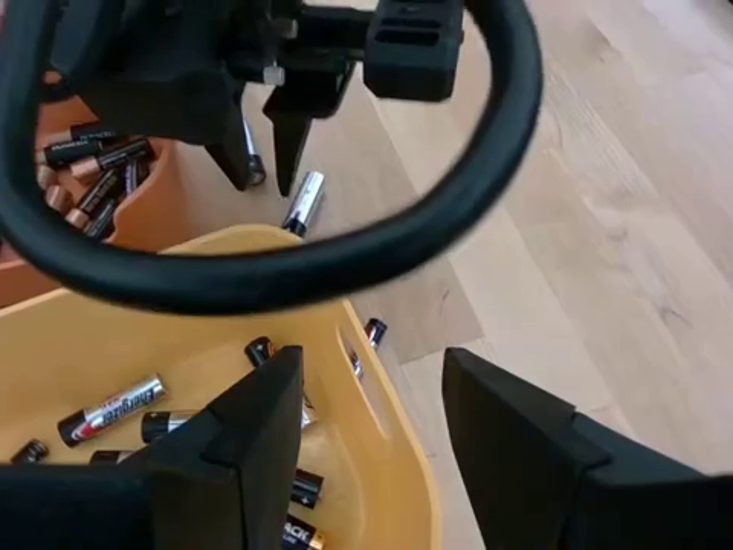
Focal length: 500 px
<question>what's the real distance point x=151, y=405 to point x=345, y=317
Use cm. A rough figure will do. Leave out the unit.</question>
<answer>12</answer>
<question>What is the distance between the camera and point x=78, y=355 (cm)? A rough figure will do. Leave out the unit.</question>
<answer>20</answer>
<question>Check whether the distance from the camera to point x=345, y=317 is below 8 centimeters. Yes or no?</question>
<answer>No</answer>
